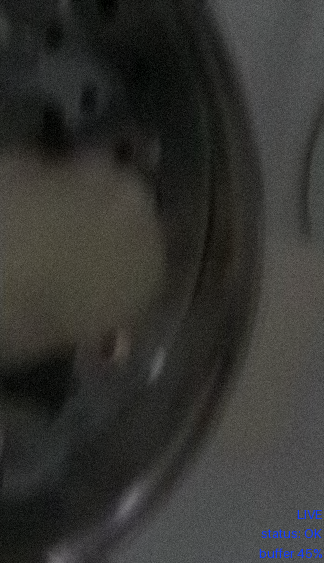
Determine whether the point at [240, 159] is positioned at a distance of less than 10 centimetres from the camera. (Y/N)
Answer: N.
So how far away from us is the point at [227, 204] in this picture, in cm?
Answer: 24.6 centimetres.
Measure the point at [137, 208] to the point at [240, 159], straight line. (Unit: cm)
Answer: 4.8 centimetres.
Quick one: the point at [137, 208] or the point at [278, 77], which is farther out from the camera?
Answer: The point at [278, 77].
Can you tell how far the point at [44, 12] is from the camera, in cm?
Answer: 24.3 centimetres.
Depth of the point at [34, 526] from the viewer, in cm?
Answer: 25.9 centimetres.
